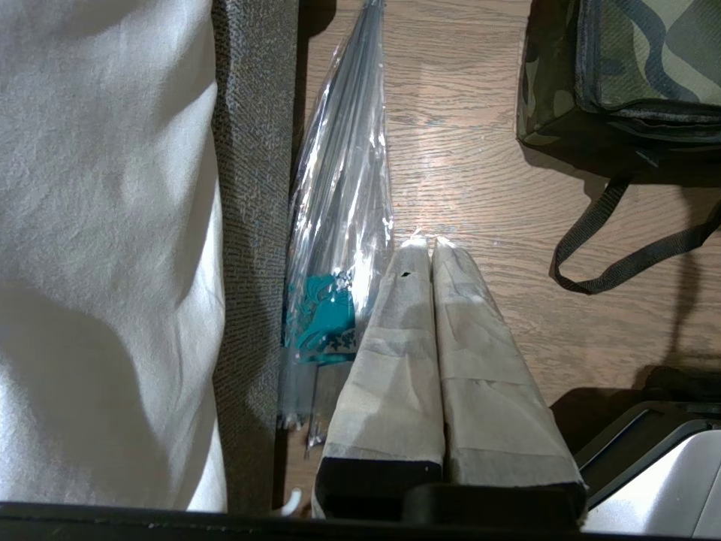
The camera's distance to the surface at (x=336, y=283) comes out to 533 millimeters.
From the viewpoint of this photo, the surface at (x=69, y=352) is 168 millimeters away.
The depth of the surface at (x=680, y=503) is 341 millimeters.
Comparing the surface at (x=663, y=350) and the surface at (x=54, y=395), the smaller distance from the camera belongs to the surface at (x=54, y=395).
Looking through the camera, the surface at (x=81, y=86) is about 177 millimeters away.
The distance separating the surface at (x=81, y=86) and the surface at (x=336, y=283) is roughly 372 millimeters.
The actual distance between the surface at (x=688, y=347) and the surface at (x=54, y=395) is close to 674 millimeters.
The distance from the camera to the surface at (x=688, y=347) is 590 millimeters.
